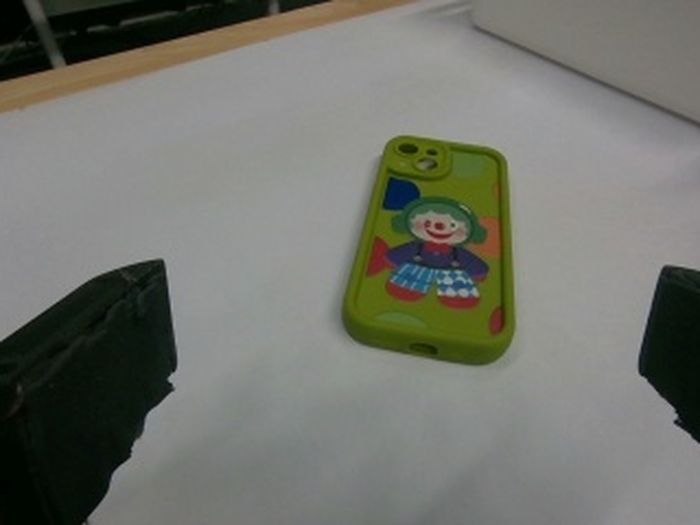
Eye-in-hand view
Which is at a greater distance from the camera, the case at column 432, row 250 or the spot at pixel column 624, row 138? The spot at pixel column 624, row 138.
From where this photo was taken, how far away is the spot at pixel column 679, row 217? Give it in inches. 10.7 inches.
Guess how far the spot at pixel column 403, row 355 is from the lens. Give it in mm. 205 millimetres.
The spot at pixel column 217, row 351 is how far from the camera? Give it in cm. 20.6 centimetres.
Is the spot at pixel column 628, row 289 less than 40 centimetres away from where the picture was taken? Yes.
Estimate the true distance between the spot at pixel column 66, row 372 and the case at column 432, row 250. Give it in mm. 188 millimetres.
